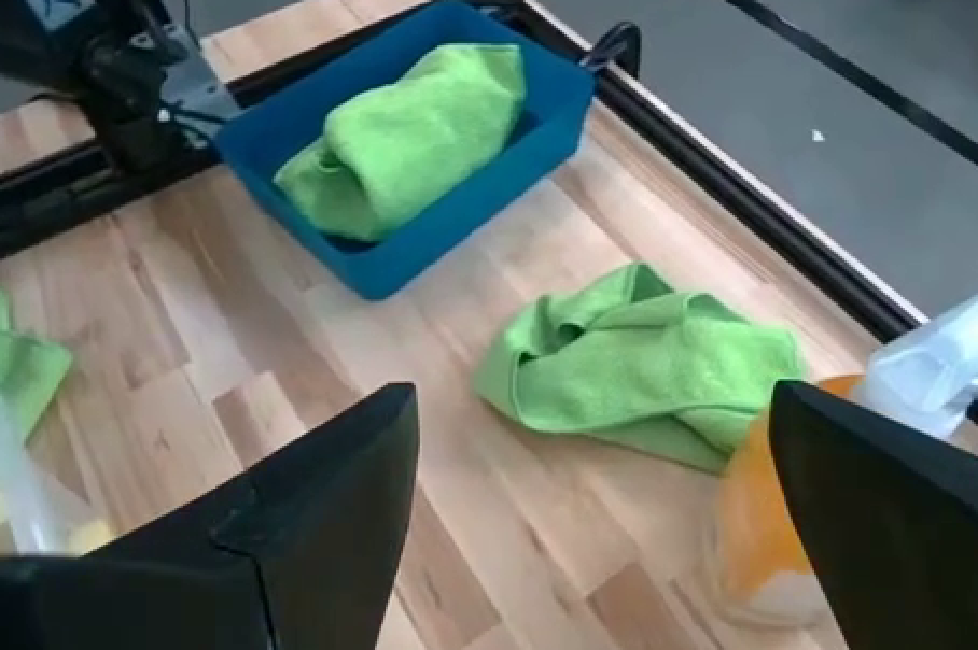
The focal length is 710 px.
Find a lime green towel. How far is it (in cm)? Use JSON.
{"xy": [423, 128], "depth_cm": 51.3}
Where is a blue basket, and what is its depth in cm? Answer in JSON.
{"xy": [278, 128], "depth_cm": 58.2}
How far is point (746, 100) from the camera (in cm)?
198.2
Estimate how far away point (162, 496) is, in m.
0.449
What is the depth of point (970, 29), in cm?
212.8
